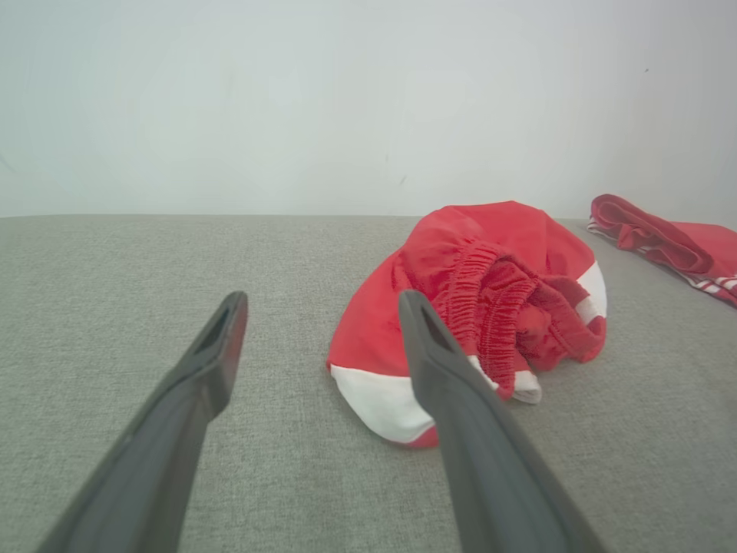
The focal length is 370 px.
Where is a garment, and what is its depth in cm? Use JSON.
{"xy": [541, 245], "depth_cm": 29.3}
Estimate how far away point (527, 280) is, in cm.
21.7
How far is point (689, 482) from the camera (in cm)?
18.7
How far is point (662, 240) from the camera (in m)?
0.38
